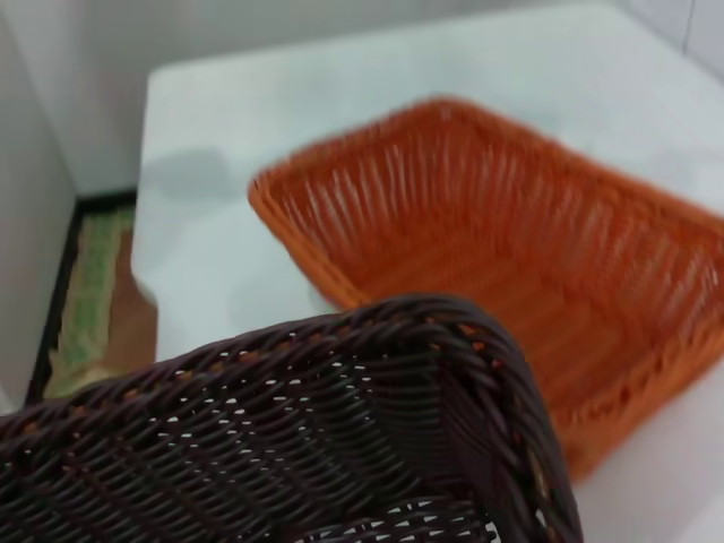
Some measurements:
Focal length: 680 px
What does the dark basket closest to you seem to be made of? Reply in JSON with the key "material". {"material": "woven wicker-like strands"}
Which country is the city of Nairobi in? Kenya
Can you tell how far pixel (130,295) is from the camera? Roughly 1.540m
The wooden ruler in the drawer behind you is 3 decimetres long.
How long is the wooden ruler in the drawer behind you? The wooden ruler is 3 decimetres long.
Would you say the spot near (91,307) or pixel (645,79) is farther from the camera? The spot near (91,307)
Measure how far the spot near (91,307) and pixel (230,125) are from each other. Roughly 0.955m
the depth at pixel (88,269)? Roughly 1.616m
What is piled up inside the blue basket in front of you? There's no blue basket in view; the baskets are orange and dark brown, and the orange one looks empty.
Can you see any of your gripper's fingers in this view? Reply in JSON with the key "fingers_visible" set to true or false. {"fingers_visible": false}
